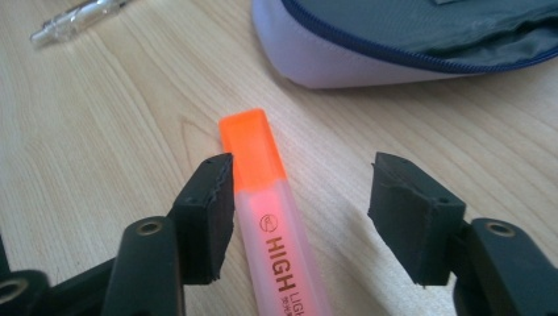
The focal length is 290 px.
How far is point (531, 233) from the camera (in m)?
0.114
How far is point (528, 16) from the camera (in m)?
0.149
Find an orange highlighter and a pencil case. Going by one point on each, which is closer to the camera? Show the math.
Orange highlighter: at (290, 290), depth ≈ 9.8 cm
Pencil case: at (349, 42), depth ≈ 11.9 cm
Depths: 9.8 < 11.9
Closer to the camera: orange highlighter
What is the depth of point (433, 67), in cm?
12.0
